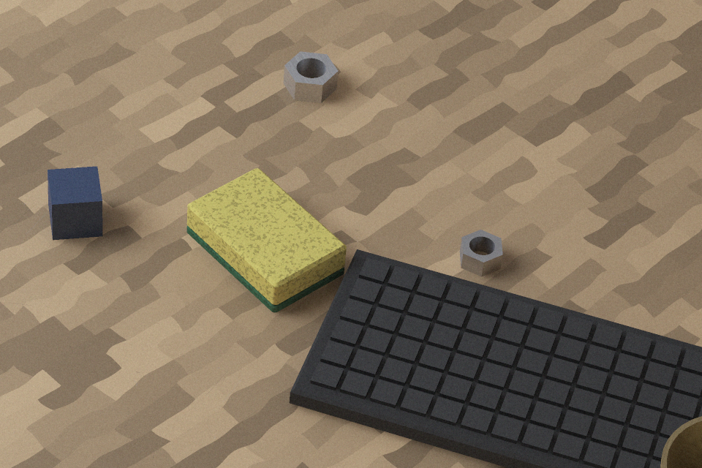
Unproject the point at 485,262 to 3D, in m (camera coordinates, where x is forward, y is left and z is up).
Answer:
(1.575, -0.086, -0.018)

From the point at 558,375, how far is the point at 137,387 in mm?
257

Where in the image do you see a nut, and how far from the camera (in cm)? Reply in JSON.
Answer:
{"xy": [483, 245], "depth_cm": 159.5}

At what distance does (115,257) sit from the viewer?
1573 mm

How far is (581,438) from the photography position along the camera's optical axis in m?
1.475

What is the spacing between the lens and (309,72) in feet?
5.592

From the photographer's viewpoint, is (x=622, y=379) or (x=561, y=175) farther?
(x=561, y=175)

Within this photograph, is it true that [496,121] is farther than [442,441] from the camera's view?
Yes

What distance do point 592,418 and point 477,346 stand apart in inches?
3.40

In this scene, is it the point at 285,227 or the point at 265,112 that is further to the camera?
the point at 265,112

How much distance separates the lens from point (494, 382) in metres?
1.497

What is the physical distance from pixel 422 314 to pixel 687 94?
0.306 meters

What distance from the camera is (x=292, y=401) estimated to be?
58.74 inches

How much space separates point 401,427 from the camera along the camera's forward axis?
1.476 meters

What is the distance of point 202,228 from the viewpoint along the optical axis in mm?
1571

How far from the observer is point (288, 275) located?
1.536 meters

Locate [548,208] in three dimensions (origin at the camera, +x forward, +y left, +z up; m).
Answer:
(1.631, -0.131, 0.017)

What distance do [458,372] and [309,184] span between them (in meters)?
0.198
